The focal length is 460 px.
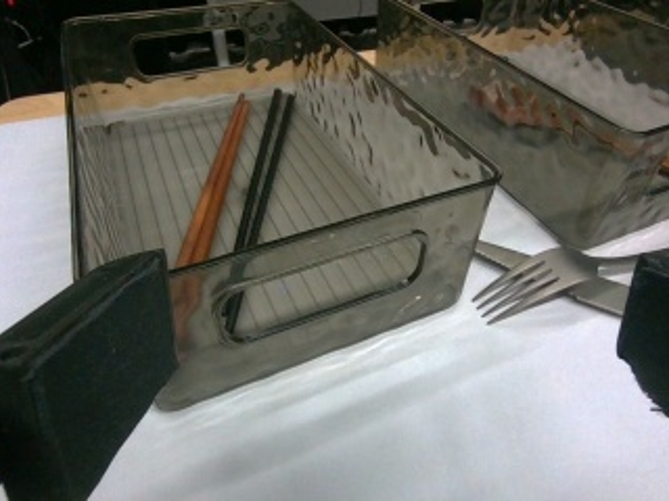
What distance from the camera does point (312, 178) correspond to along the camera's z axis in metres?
0.302

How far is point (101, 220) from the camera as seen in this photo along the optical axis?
196 millimetres

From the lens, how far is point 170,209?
280 mm

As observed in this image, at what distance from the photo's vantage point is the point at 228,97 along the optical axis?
0.378m

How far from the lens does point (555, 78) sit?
405 mm

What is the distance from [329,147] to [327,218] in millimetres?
78

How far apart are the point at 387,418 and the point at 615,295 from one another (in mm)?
137

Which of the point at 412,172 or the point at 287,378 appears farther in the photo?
the point at 412,172

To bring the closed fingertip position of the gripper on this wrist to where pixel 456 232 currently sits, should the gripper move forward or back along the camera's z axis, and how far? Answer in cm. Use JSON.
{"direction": "forward", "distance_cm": 7.3}

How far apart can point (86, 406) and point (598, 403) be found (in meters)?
0.198

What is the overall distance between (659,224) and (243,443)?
0.271 m

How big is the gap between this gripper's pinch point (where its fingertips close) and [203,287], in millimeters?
66

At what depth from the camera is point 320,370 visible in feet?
0.660

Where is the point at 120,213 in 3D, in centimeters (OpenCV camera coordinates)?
(-12.7, -2.2, 27.4)

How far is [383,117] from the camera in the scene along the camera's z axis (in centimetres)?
25.5

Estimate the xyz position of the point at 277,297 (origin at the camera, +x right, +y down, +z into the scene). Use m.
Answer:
(-0.029, 0.024, 0.230)

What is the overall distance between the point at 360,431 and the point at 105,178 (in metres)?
0.193

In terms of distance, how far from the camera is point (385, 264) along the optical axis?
9.65 inches

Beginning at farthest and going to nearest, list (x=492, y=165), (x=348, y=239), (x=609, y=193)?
(x=609, y=193) → (x=492, y=165) → (x=348, y=239)

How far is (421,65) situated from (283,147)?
0.121m

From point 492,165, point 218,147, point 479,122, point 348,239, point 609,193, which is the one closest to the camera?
point 348,239

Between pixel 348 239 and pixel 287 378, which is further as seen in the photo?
pixel 287 378

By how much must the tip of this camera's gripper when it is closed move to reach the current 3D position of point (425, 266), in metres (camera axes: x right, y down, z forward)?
(0.024, -0.001, 0.079)

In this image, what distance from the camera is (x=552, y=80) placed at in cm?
40.8

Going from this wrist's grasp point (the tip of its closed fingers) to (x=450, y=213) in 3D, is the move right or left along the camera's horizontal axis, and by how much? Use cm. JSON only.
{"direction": "right", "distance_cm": 3.1}

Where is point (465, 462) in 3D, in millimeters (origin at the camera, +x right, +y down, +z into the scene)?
(50, 81, 171)

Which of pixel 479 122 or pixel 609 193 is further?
pixel 479 122
